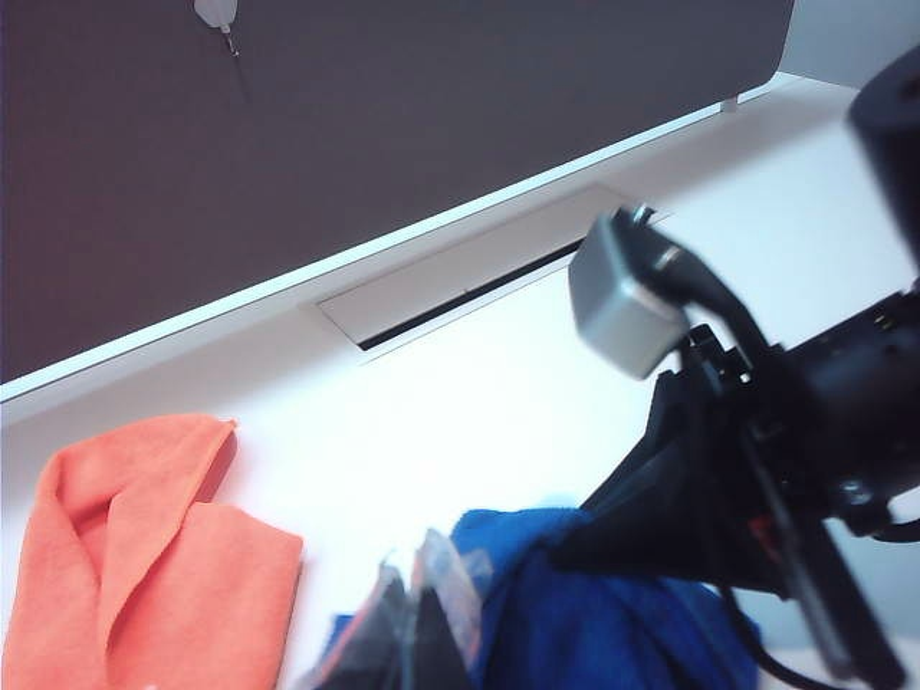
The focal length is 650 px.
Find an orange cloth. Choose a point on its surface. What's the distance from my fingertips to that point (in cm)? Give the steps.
Where the fingertips would meet: pixel (408, 608), depth ≈ 9.5 cm
Orange cloth: pixel (144, 562), depth ≈ 37.1 cm
Forward = object depth - fingertip depth = 37.1 - 9.5 = 27.6 cm
Right of the fingertips ≈ -17.6 cm
Down from the fingertips ≈ 8.4 cm
Total distance = sqrt(forward^2 + right^2 + down^2) = sqrt(27.6^2 + (-17.6)^2 + 8.4^2) = 33.8 cm
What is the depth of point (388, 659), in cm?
8.0
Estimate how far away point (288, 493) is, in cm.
43.8
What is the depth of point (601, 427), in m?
0.469
